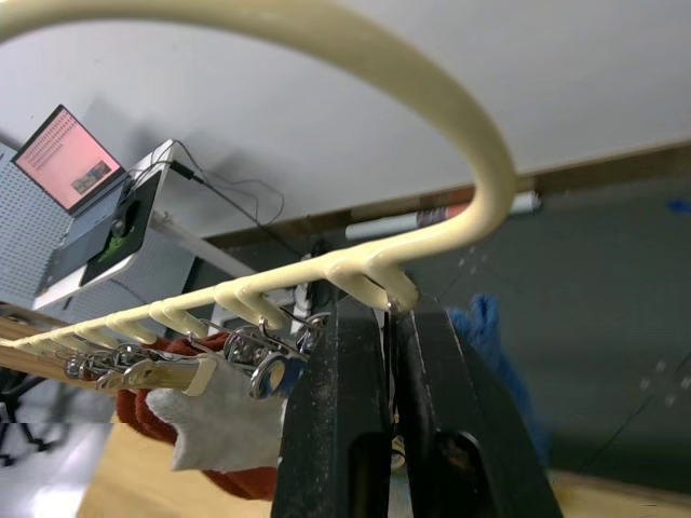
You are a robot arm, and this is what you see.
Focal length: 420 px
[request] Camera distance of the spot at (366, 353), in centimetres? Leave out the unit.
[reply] 6.8
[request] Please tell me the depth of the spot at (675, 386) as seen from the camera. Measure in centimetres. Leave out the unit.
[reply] 75.6
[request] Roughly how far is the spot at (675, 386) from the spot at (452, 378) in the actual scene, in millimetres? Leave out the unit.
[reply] 932
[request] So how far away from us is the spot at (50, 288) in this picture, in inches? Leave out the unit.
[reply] 44.9
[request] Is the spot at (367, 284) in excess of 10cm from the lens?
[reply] no
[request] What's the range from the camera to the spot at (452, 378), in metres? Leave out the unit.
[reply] 0.064
